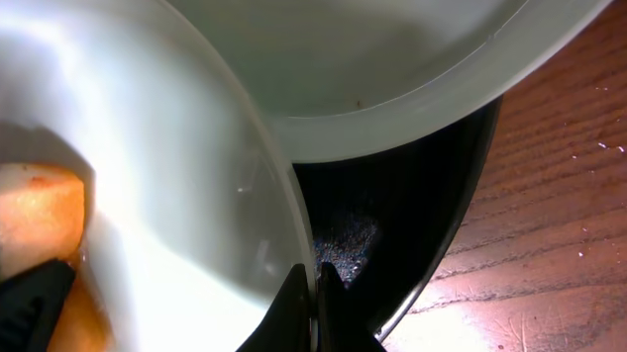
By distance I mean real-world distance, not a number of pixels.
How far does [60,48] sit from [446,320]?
18.4 centimetres

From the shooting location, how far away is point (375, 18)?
11.3 cm

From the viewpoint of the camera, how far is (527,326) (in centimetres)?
12.0

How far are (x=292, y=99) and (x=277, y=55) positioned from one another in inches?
0.69

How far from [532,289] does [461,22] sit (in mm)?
98

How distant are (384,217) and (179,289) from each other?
0.279 ft

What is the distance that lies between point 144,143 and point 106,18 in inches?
1.84

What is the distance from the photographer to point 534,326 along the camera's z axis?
0.119 m

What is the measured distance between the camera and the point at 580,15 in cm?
10.0

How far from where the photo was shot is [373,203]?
0.121 meters

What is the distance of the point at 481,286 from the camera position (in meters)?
0.121

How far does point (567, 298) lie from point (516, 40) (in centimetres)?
9.2

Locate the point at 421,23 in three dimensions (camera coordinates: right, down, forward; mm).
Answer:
(37, -53, 110)

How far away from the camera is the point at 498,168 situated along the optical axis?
11.6cm

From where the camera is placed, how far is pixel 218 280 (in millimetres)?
120

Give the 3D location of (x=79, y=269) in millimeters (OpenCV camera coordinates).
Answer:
(-103, 41, 139)

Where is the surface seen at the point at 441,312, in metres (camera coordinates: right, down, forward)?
(0.050, 0.054, 0.126)

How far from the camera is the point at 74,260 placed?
139mm
